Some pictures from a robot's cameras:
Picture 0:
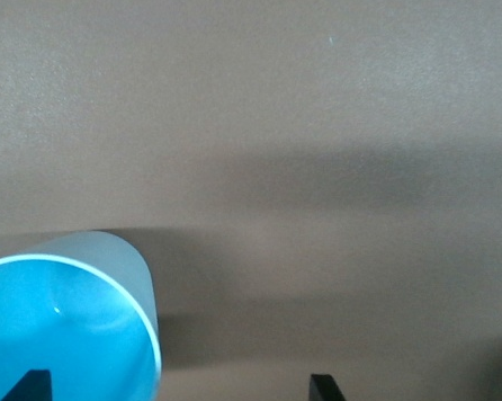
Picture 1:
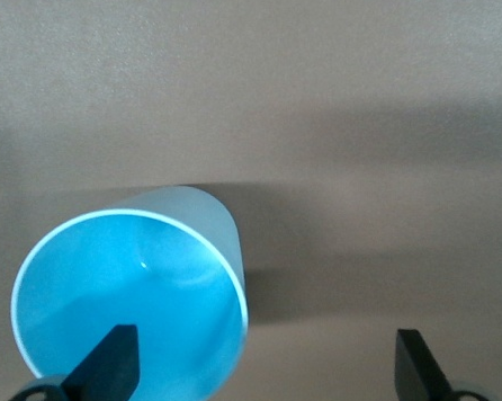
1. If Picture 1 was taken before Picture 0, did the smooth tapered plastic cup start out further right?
yes
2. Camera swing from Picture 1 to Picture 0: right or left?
right
